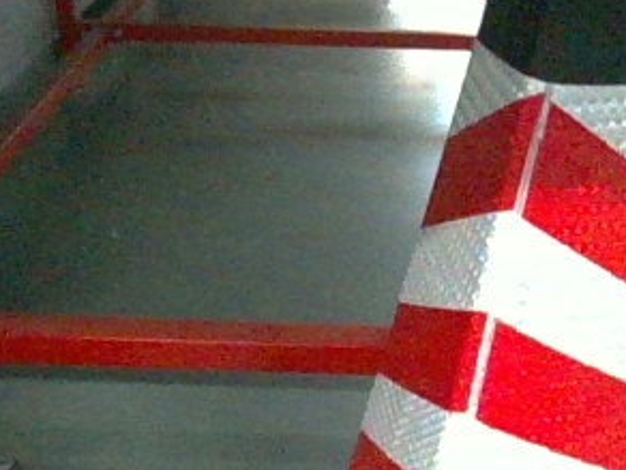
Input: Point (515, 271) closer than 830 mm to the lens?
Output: yes
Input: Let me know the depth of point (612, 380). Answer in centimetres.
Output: 53.2 cm
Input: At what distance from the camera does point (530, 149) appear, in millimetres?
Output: 475 mm
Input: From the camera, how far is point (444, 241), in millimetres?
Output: 561 mm
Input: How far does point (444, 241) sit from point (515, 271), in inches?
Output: 3.0 in
